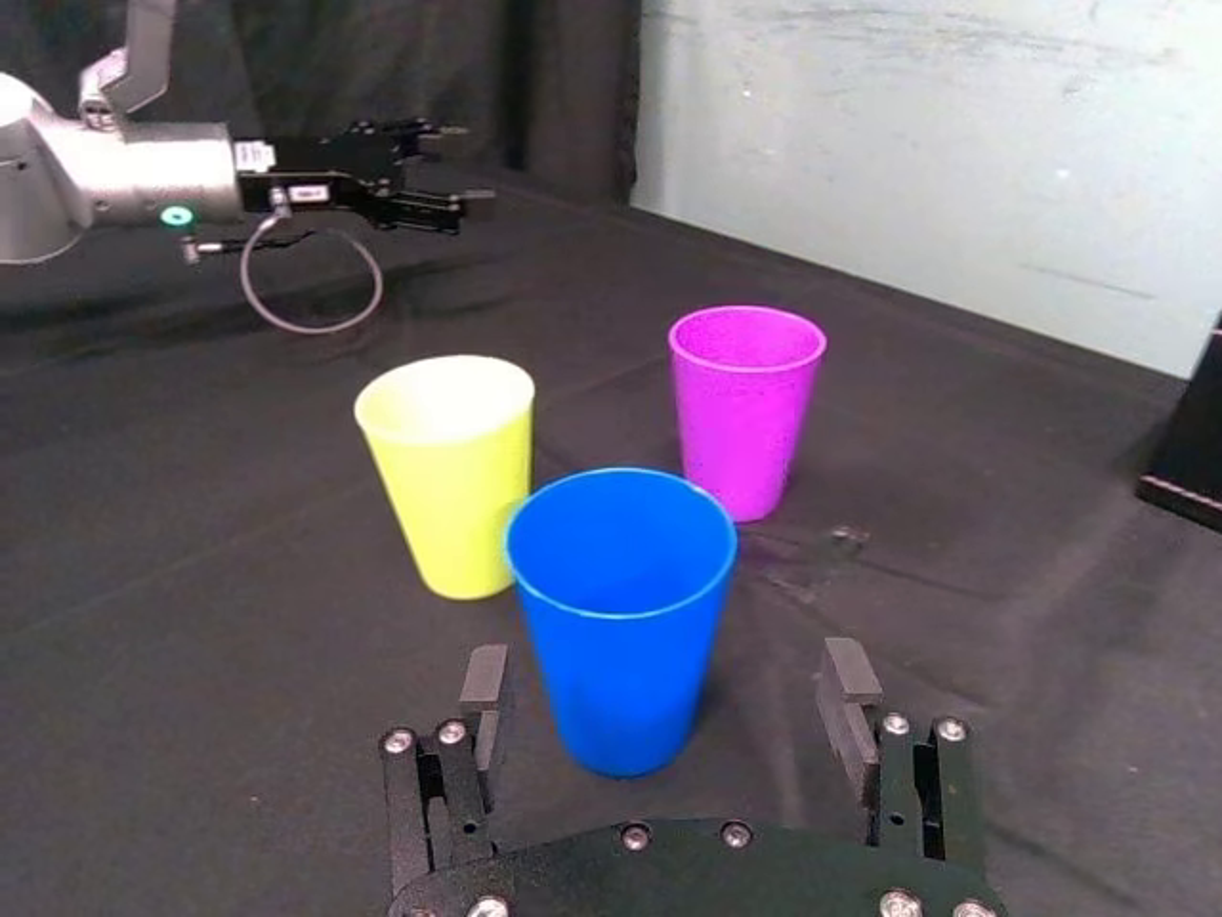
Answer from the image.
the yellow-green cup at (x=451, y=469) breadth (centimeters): 5
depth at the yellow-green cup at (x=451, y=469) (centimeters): 26
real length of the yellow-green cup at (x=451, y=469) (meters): 0.10
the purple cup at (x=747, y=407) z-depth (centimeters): 30
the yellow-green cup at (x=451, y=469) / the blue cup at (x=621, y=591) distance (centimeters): 7
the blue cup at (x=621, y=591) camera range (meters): 0.26
